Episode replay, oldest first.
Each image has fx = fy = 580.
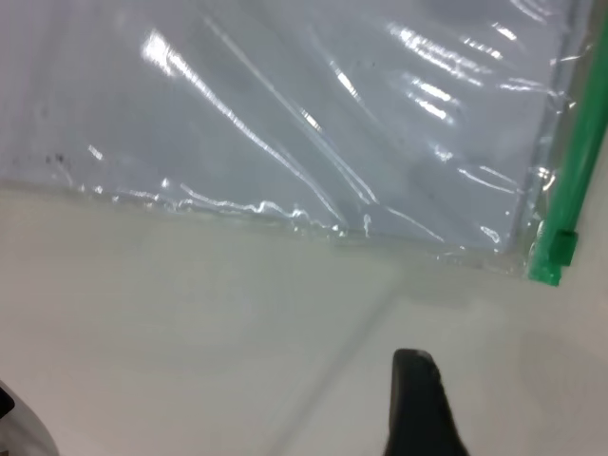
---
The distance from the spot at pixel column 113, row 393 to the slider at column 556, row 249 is 19.4 cm.
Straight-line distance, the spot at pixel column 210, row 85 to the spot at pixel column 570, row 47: 11.6 cm.
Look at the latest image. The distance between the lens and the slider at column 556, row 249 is 20.0 cm.
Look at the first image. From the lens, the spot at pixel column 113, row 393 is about 26.1 cm away.
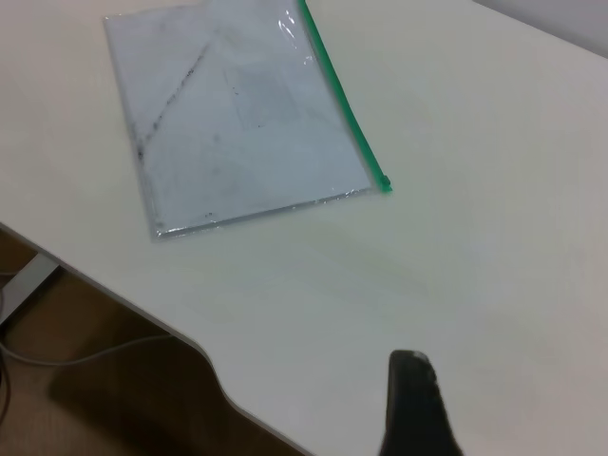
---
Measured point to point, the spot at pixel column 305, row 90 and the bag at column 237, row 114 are 8.3 cm apart.
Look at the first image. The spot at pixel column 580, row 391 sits 21.9 cm from the camera.
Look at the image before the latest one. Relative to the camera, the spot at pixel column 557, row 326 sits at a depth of 21.1 cm.
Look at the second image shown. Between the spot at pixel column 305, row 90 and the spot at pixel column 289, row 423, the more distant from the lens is the spot at pixel column 305, row 90.
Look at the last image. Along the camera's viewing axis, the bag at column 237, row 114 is 62.1 cm out.
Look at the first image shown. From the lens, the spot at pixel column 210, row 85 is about 20.2 cm away.
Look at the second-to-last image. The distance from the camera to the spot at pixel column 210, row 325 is 23.8 cm.
